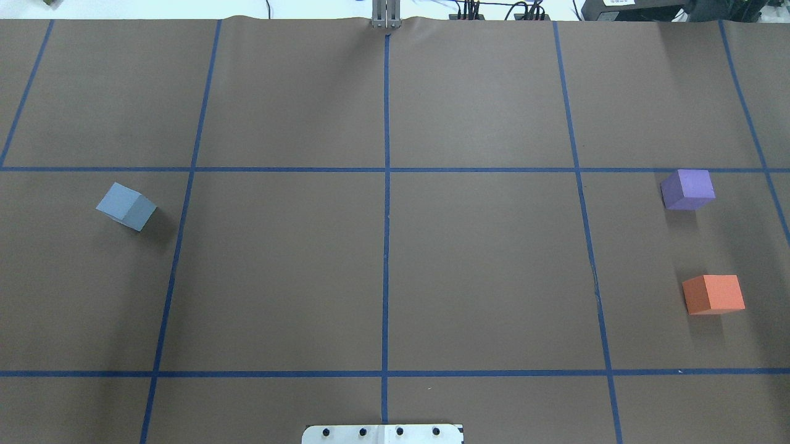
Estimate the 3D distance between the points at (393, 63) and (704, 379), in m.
0.88
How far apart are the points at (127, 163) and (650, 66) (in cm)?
118.0
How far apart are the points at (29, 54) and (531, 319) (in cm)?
124.0
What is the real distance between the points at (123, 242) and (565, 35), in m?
1.07
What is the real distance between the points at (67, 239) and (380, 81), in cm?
71.3
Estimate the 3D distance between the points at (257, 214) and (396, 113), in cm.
36.6
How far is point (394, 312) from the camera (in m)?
0.80
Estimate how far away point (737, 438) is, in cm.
73.3
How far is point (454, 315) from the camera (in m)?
0.80
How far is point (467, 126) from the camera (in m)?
0.94
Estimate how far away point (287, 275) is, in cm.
82.1
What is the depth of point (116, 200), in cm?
79.9
